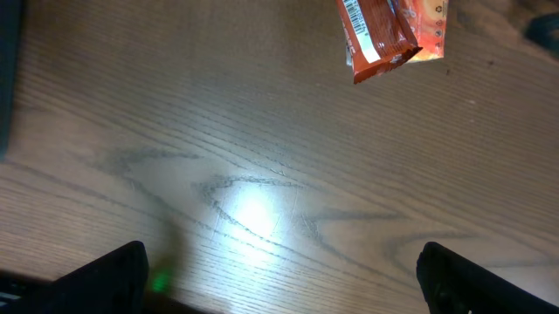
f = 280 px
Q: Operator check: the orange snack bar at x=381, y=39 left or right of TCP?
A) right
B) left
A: A
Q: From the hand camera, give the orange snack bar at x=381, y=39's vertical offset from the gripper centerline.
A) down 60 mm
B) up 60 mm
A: B
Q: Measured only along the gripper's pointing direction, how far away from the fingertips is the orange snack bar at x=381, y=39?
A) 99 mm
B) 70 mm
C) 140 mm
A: C
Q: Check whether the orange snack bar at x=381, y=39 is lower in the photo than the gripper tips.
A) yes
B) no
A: B
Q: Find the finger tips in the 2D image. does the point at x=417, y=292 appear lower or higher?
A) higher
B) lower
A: B
